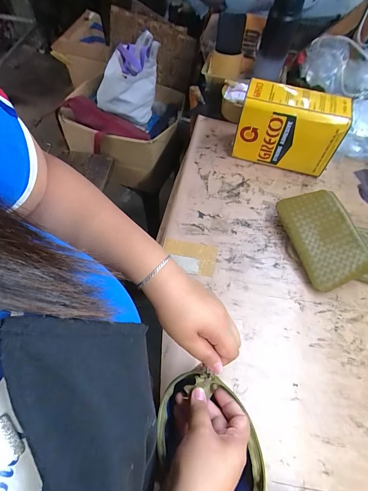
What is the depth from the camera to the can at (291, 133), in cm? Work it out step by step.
Edge pixels: (240, 116), (343, 140)
Actual span parallel to the image plane: about 25.4 cm
Apparent span = sqrt((343 - 240)^2 + (140 - 116)^2) = 106 px
Focal length: about 280 px
Distance = focal length * actual span / apparent span = 280 * 25.4 / 106 = 67.1 cm
